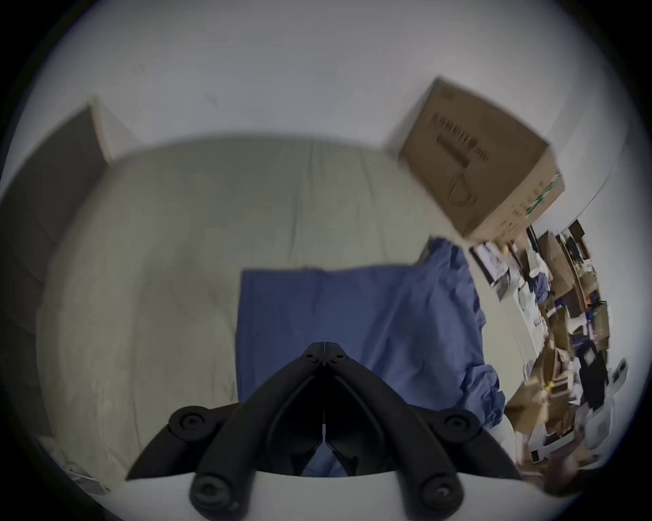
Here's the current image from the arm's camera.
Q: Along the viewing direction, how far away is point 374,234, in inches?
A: It's 18.3 inches away.
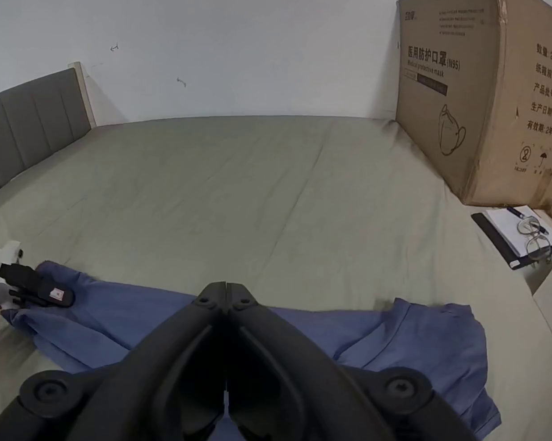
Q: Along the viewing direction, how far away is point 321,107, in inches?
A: It's 38.5 inches away.
